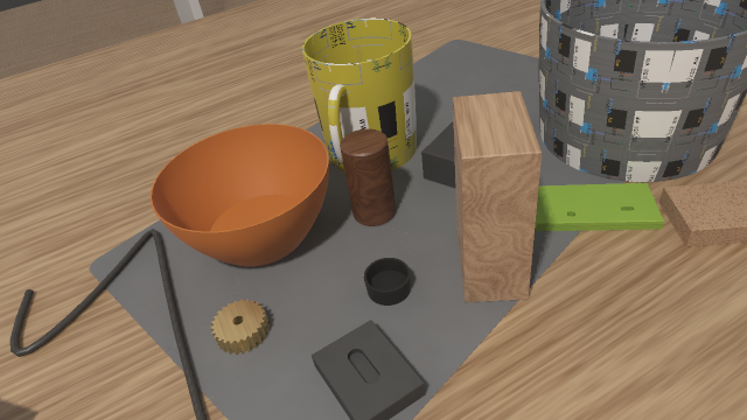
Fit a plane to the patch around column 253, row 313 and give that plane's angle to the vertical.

90°

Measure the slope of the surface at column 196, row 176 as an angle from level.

69°

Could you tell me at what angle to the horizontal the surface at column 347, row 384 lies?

0°

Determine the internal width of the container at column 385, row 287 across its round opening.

0.031 m

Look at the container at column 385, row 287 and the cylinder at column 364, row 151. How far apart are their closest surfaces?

0.054 m

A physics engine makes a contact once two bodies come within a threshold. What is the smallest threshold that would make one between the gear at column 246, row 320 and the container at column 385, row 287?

0.075 m

